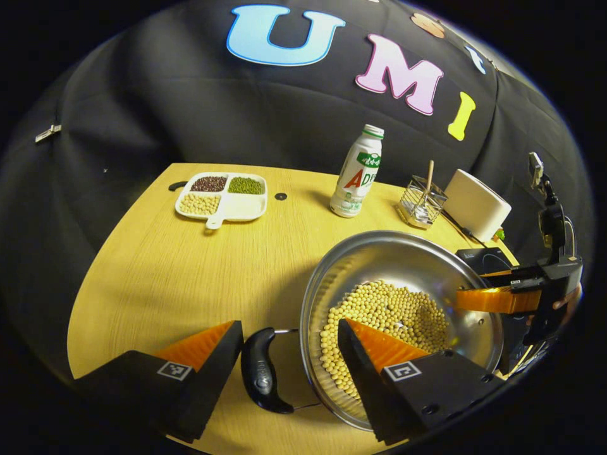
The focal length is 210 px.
Along the viewing direction, how far away is the steel pot near column 392, row 262?
[a] 6.4 inches
[b] 10.5 inches
[c] 3.9 inches
Answer:
[b]
What's the range from the camera to the wooden table near column 171, row 272?
[a] 8.0 inches
[b] 12.8 inches
[c] 5.0 inches
Answer:
[a]
The surface at column 372, row 361 from the wooden table near column 171, row 272, distance?
[a] 16.6 inches
[b] 9.2 inches
Answer:
[b]
I'd like the distance from the camera to the surface at column 219, row 260.
[a] 4.6 inches
[b] 9.5 inches
Answer:
[b]
What's the depth to the surface at column 372, row 361?
[a] 10.6 inches
[b] 4.8 inches
[c] 3.3 inches
[d] 7.2 inches
Answer:
[c]
What's the distance from my viewpoint to the surface at column 150, row 196?
[a] 12.2 inches
[b] 17.1 inches
Answer:
[a]
Depth comparison between the surface at column 355, row 375 and the surface at column 269, row 287: which is farther?
[a] the surface at column 269, row 287
[b] the surface at column 355, row 375
Answer:
[a]
